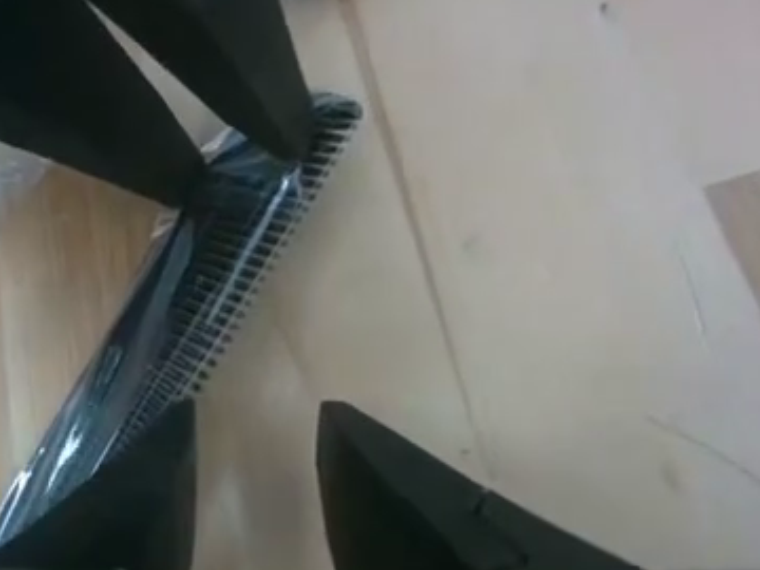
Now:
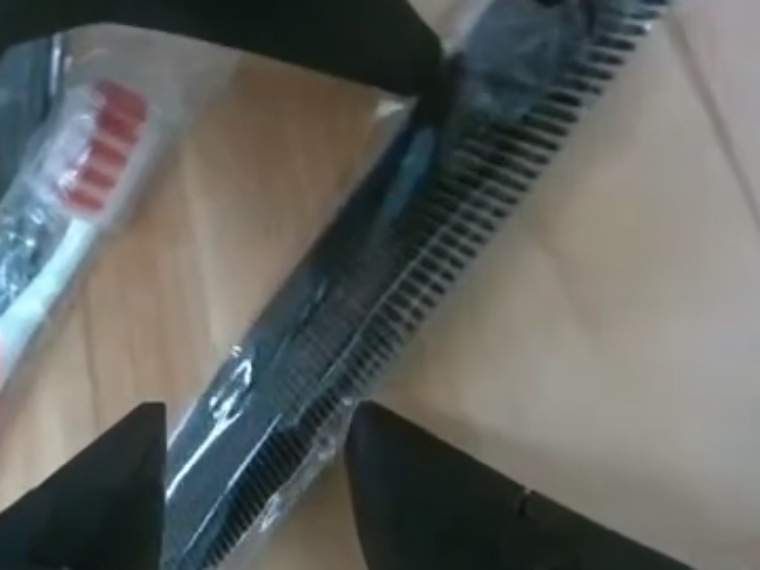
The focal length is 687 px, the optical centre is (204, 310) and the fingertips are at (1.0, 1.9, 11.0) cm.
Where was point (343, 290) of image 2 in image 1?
[133, 360]
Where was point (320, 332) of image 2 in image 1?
[118, 397]
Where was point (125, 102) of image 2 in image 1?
out of view
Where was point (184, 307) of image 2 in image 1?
out of view
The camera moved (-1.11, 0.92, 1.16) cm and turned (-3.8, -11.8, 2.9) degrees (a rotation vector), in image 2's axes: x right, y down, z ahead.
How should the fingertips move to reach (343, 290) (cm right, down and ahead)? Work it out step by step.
Same point in image 1: (133, 360)
Lens distortion: small
With the camera's turn undone = (133, 360) rotated by (3.8, 11.8, -2.9) degrees = (276, 314)
Parallax in x = 276 - 343 = -67 px
Pixels from centre = 276 - 204 = 72 px
Depth = (focal length * move right - pixels from centre * move ahead) / parallax = (687 * (-1.11) - 72 * 1.16) / (-67) = (-762.57 - 83.52) / (-67) = -846.09 / (-67) = 12.6 cm
Right of the camera = (x - centre x) * depth / focal length = (343 - 204) * 12.6 / 687 = 2.5 cm
Down from the camera = (y - centre y) * depth / focal length = (290 - 310) * 12.6 / 687 = -0.4 cm
Offset = (right, down, depth) - fingertips = (2.5, -0.4, 12.6) - (1.0, 1.9, 11.0) = (1.5, -2.3, 1.6) cm
Is that point where the fingertips would close? no
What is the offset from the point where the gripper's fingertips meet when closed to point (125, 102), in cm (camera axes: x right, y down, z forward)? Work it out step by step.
Same point in image 1: out of view, so can't triangulate
Depth by eye ~ 14.5 cm
Right of the camera = (x - centre x) * depth / focal length = (125 - 204) * 14.5 / 687 = -1.7 cm
Down from the camera = (y - centre y) * depth / focal length = (102 - 310) * 14.5 / 687 = -4.4 cm
Offset = (right, down, depth) - fingertips = (-1.7, -4.4, 14.5) - (1.0, 1.9, 11.0) = (-2.7, -6.3, 3.5) cm
Is that point where the fingertips would close? no
